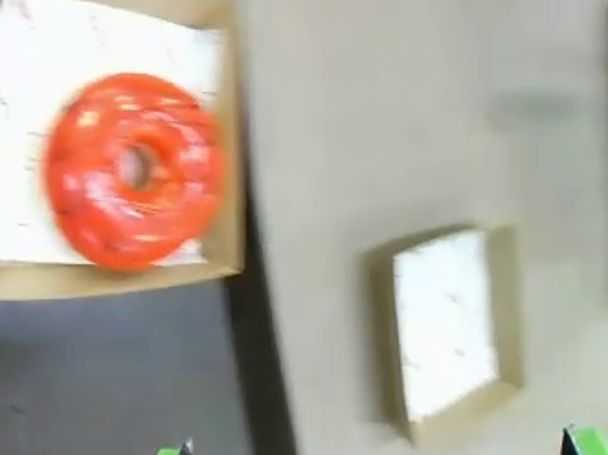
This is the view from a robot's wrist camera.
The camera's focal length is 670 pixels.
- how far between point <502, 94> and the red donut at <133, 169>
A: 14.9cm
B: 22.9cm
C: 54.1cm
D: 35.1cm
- D
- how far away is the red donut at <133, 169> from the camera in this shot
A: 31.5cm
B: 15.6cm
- A
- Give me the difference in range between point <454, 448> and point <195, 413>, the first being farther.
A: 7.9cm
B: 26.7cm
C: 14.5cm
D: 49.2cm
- C
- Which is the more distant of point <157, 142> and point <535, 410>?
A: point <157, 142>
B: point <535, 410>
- B
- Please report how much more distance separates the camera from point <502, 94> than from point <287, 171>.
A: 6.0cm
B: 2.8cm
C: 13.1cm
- C
